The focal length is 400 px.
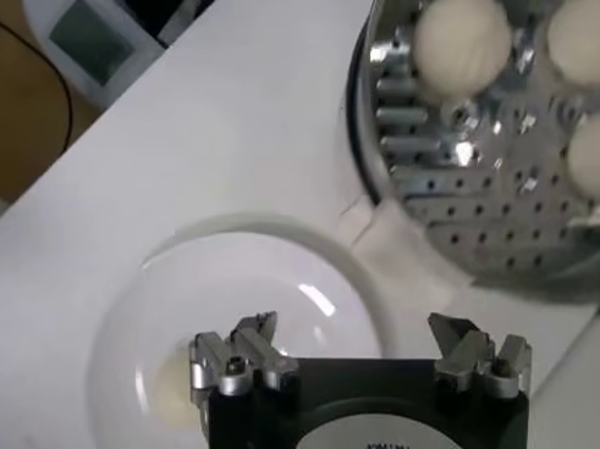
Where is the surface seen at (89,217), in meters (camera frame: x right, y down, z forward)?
(-0.228, -0.007, 0.458)

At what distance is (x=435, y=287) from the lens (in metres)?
0.273

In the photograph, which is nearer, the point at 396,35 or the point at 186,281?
the point at 396,35

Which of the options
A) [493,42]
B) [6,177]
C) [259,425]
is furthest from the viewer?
[6,177]

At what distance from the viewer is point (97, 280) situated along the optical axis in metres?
0.456

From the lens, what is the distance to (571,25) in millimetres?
297

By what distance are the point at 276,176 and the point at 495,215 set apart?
0.795 ft

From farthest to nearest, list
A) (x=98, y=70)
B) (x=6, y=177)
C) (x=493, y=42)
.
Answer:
(x=6, y=177) > (x=98, y=70) > (x=493, y=42)

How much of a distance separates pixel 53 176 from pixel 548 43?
19.96 inches

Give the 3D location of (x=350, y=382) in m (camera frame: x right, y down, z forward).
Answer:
(0.019, 0.060, 0.149)

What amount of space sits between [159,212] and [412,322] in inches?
12.51

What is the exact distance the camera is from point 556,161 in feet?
1.067

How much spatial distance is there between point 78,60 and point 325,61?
0.773m

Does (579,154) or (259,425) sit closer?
(259,425)

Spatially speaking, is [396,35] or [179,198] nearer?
[396,35]

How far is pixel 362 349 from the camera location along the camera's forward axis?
448 mm

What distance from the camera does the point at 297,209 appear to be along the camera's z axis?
1.528ft

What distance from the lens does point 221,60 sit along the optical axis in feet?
1.529

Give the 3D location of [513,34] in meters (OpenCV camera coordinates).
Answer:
(0.181, -0.161, 0.323)

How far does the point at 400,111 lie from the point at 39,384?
465mm

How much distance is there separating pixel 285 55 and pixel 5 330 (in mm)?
428

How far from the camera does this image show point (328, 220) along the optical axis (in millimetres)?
467

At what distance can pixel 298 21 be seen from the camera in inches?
18.49
